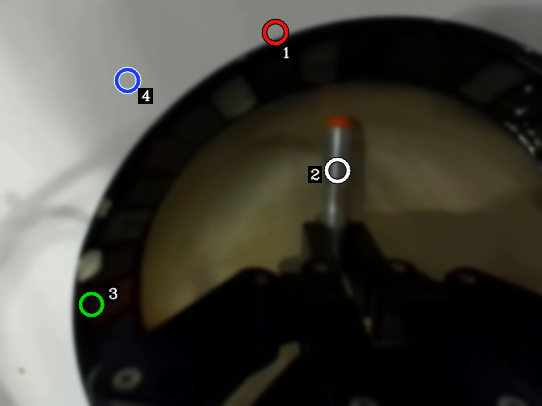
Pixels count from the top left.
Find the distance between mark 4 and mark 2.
9.3 cm
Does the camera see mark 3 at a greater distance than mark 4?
No
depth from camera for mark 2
16.3 cm
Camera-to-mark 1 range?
16.9 cm
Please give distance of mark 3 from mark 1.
12.5 cm
